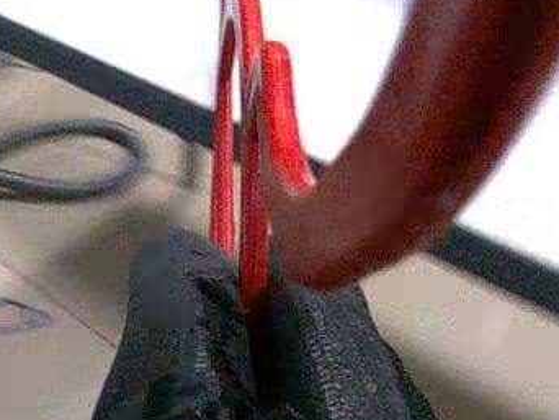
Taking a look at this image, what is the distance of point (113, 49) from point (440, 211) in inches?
7.97

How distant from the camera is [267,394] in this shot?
0.216 feet

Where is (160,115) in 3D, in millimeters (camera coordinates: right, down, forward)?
(-42, -33, 229)

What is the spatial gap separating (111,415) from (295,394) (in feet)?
0.056

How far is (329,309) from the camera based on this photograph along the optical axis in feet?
0.221

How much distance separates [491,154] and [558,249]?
142 mm

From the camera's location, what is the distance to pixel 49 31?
0.244m

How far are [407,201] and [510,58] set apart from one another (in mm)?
14

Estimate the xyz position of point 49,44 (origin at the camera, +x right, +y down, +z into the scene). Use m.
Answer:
(-0.087, -0.063, 0.243)

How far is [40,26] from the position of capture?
246mm

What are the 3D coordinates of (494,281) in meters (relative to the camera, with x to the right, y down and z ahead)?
(0.059, 0.020, 0.195)

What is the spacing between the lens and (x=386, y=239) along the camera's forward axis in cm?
6.0

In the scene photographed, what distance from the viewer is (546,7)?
0.056 metres

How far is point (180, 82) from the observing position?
224 mm

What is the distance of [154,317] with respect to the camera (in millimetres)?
68

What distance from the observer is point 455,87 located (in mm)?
57

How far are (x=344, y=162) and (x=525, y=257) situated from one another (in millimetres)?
139
